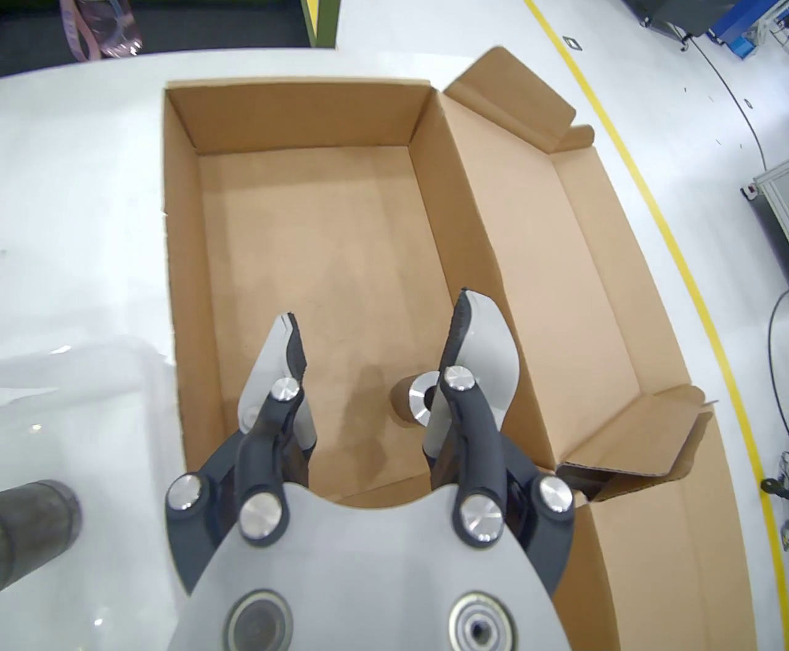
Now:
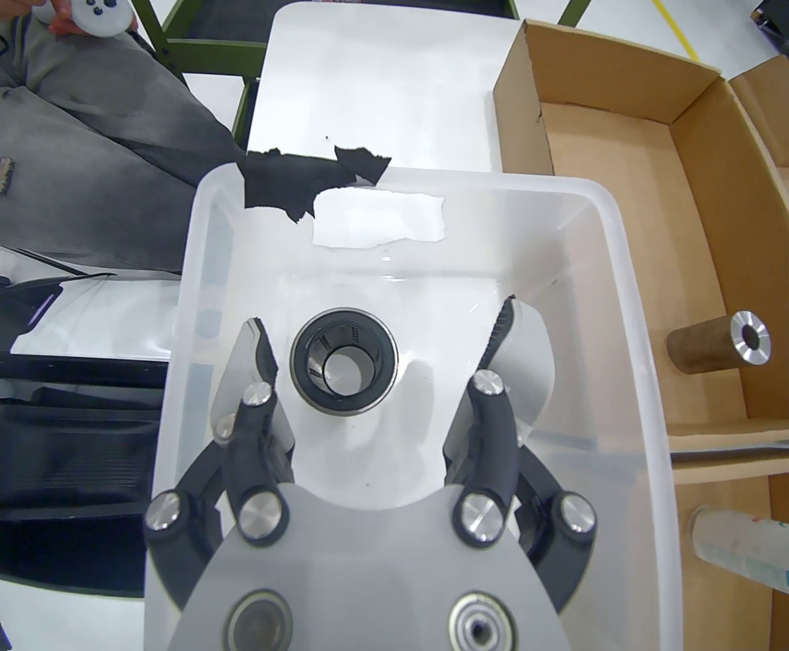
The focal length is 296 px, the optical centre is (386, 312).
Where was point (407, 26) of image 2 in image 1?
[100, 85]
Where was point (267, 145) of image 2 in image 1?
out of view
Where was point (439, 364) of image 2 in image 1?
[136, 486]
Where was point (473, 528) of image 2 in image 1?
on the gripper
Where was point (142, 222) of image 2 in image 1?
out of view
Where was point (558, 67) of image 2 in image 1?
[240, 118]
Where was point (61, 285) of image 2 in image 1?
out of view
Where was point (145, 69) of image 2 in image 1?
out of view
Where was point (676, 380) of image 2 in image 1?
[402, 432]
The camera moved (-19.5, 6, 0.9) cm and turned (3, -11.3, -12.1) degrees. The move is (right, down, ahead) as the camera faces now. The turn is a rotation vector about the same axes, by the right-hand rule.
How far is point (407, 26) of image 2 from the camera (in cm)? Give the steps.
Same point in image 1: (100, 85)
Lens distortion: too large to triangulate
Depth ~ 30.8 cm
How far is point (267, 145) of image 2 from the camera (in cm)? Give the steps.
Same point in image 1: out of view, so can't triangulate
Depth ~ 25.6 cm
